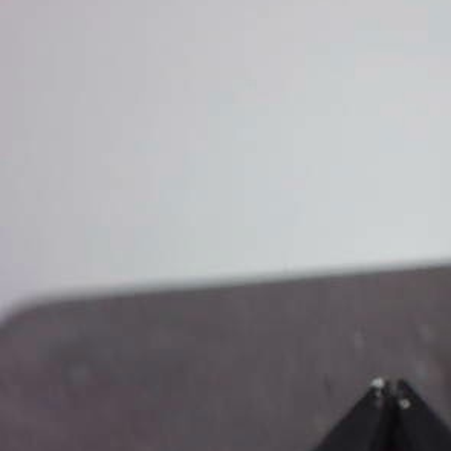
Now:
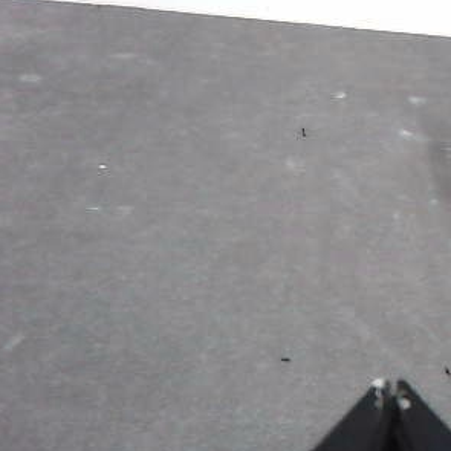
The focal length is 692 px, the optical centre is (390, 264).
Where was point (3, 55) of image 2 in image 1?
[57, 355]
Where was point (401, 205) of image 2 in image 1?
hidden
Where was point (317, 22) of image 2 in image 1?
[330, 271]
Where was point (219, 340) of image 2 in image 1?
out of view
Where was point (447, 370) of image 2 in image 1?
out of view
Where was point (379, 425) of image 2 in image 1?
on the gripper
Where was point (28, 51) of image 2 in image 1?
[78, 346]
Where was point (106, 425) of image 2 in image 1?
out of view
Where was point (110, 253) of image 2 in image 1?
out of view
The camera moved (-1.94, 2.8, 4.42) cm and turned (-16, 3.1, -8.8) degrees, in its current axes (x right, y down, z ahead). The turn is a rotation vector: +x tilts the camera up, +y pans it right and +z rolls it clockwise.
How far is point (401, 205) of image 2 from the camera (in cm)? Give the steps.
Same point in image 1: hidden, so can't triangulate
Estimated depth ~ 43.6 cm
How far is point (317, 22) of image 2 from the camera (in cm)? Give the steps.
Same point in image 1: (330, 271)
Lens distortion: small
With the camera's turn undone = (330, 271) rotated by (16, -3.1, 8.8) degrees = (304, 60)
Parallax in y = 60 - 22 = 38 px
Pixels from centre = 60 - 264 = -204 px
Depth = (focal length * move down - pixels from centre * move ahead) / parallax = (692 * 2.8 - (-204) * 4.42) / 38 = (1937.6 - (-901.68)) / 38 = 2839.28 / 38 = 74.7 cm
